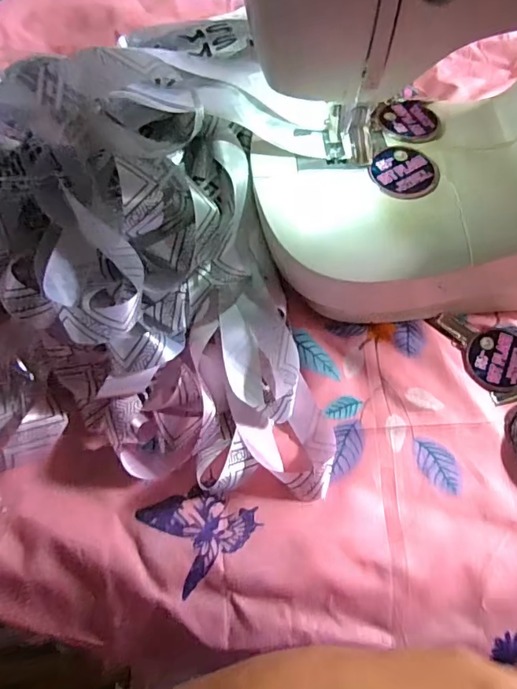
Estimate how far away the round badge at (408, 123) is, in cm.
38.8
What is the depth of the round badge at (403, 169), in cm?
35.8
